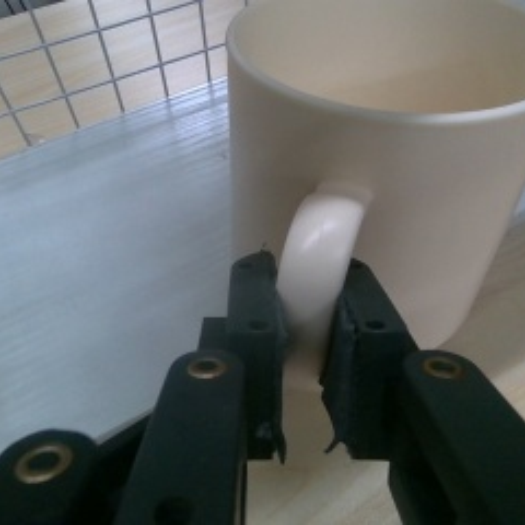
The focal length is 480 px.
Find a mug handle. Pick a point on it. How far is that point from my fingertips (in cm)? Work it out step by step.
Where the fingertips would meet: at (290, 294), depth ≈ 11.4 cm
Mug handle: at (331, 211), depth ≈ 8.8 cm
Forward = object depth − fingertip depth = 8.8 − 11.4 = -2.6 cm
Right of the fingertips ≈ 0.6 cm
Down from the fingertips ≈ -1.7 cm
Total distance = √(forward² + right² + down²) = √((-2.6)² + 0.6² + (-1.7)²) = 3.2 cm
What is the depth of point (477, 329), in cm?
19.2
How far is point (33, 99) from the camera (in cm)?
28.2
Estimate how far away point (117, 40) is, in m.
0.314
